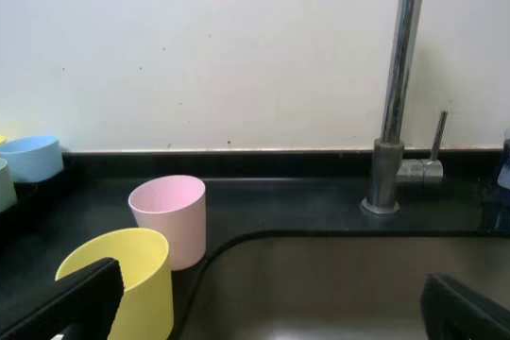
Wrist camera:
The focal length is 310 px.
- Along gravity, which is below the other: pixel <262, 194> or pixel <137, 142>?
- Pixel <262, 194> is lower.
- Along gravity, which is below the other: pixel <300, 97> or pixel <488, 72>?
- It's pixel <300, 97>.
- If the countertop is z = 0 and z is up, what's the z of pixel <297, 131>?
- It's 0.07 meters up.
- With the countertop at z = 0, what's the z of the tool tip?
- The tips are 0.17 meters up.
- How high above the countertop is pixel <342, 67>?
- Its height is 0.17 meters.
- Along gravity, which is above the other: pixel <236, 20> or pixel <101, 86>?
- It's pixel <236, 20>.
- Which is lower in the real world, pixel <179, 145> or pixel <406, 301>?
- Pixel <406, 301> is lower.
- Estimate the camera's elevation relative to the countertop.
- The camera is at 0.24 meters.
